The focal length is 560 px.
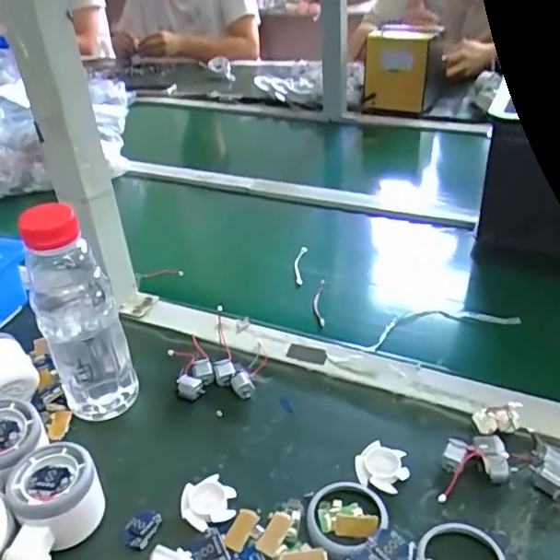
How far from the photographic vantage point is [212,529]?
407mm

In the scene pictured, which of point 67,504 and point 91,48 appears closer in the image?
point 67,504

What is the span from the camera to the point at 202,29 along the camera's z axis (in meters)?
1.717

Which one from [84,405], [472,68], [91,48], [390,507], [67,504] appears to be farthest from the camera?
[91,48]

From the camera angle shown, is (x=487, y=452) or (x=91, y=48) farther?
(x=91, y=48)

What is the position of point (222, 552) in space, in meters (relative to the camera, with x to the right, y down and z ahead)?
(-0.041, 0.192, 0.393)

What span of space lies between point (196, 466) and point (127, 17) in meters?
1.803

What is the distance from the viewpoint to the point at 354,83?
124.4 cm

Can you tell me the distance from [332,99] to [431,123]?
206 mm

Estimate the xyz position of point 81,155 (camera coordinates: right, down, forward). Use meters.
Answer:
(-0.188, -0.118, 0.528)

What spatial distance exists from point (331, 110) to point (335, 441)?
83.6 centimetres

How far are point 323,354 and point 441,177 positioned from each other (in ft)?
3.202

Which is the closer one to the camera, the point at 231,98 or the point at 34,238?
the point at 34,238

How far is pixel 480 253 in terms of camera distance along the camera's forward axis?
2.276 ft

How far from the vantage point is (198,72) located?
155.9 cm

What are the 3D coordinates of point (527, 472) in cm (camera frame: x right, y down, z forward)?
(19.2, 15.0, 43.4)

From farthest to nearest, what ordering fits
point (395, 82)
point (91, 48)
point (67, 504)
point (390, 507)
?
point (91, 48)
point (395, 82)
point (390, 507)
point (67, 504)

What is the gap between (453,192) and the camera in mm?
1413

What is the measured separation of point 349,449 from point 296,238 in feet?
1.568

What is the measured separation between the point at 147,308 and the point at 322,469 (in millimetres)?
281

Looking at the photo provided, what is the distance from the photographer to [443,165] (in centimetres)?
138.7

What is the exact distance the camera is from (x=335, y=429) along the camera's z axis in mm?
480

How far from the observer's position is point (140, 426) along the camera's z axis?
0.501 metres
